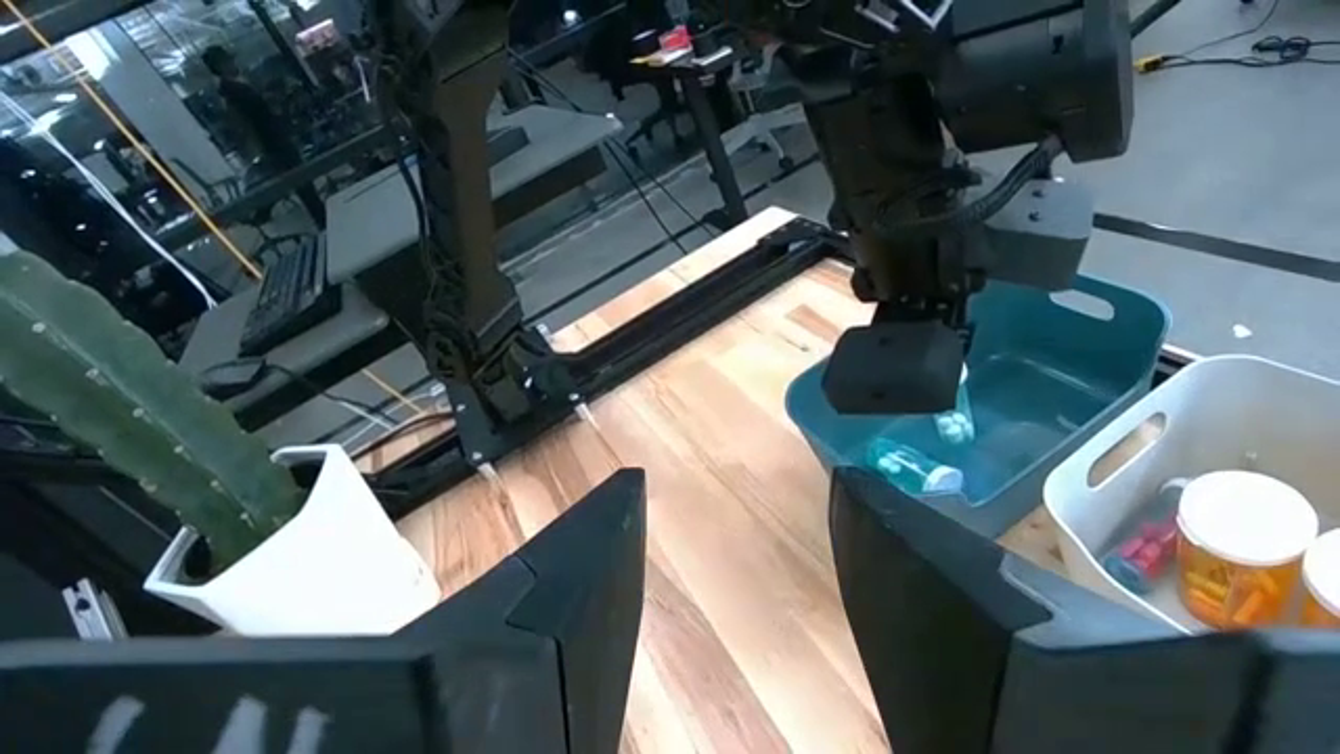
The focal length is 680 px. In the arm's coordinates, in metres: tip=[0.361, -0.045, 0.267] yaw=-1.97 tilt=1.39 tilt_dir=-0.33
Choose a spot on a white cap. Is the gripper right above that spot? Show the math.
White cap: at (1244, 514)
Going straight down, the gripper lands: below the picture
Offset right in the picture ≈ 0.165 m
Offset up in the picture ≈ 0.131 m
Picture right, in the arm's axes = (cos(yaw), sin(yaw)) = (cos(-1.97), sin(-1.97)) = (-0.389, -0.921)
Picture up, in the arm's axes = (-sin(yaw), cos(yaw)) = (0.921, -0.389)
Move = offset right × picture right + offset up × picture up = 0.165 × (-0.389, -0.921) + 0.131 × (0.921, -0.389) = (0.056, -0.203) m
Goal = tip + move = (0.361, -0.045) + (0.056, -0.203) = (0.417, -0.248) m
Length of the move = √(0.056² + (-0.203)²) = 0.211 m
Lined up (within 0.02 m)? 0.211 ≥ 0.02, so no
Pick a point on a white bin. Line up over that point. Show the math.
White bin: at (1244, 411)
Going straight down, the gripper lands: below the picture
Offset right in the picture ≈ 0.210 m
Offset up in the picture ≈ 0.198 m
Picture right, in the arm's axes = (cos(yaw), sin(yaw)) = (cos(-1.97), sin(-1.97)) = (-0.389, -0.921)
Picture up, in the arm's axes = (-sin(yaw), cos(yaw)) = (0.921, -0.389)
Move = offset right × picture right + offset up × picture up = 0.210 × (-0.389, -0.921) + 0.198 × (0.921, -0.389) = (0.101, -0.270) m
Goal = tip + move = (0.361, -0.045) + (0.101, -0.270) = (0.462, -0.315) m
Length of the move = √(0.101² + (-0.270)²) = 0.288 m
Already lined up (within 0.02 m)? 0.288 ≥ 0.02, so no
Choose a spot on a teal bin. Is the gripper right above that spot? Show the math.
Teal bin: at (1062, 357)
Going straight down, the gripper lands: below the picture
Offset right in the picture ≈ 0.172 m
Offset up in the picture ≈ 0.318 m
Picture right, in the arm's axes = (cos(yaw), sin(yaw)) = (cos(-1.97), sin(-1.97)) = (-0.389, -0.921)
Picture up, in the arm's axes = (-sin(yaw), cos(yaw)) = (0.921, -0.389)
Move = offset right × picture right + offset up × picture up = 0.172 × (-0.389, -0.921) + 0.318 × (0.921, -0.389) = (0.226, -0.282) m
Goal = tip + move = (0.361, -0.045) + (0.226, -0.282) = (0.587, -0.327) m
Length of the move = √(0.226² + (-0.282)²) = 0.361 m
Lined up (within 0.02 m)? 0.361 ≥ 0.02, so no
